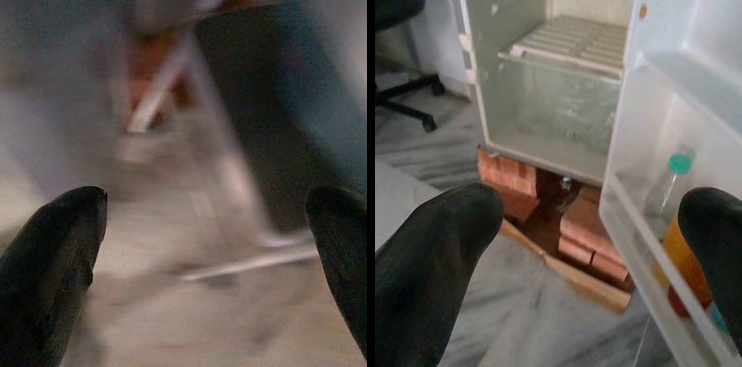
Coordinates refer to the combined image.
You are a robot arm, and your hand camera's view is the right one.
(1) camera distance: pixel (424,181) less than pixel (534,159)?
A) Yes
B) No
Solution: B)
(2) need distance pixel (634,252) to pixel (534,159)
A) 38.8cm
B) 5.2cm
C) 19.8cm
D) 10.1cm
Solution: A)
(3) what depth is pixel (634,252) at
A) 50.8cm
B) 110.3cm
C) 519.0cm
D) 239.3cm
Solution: A)
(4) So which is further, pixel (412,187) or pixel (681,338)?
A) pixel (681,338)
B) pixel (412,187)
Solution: B)
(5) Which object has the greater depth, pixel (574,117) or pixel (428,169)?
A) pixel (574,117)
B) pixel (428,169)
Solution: B)
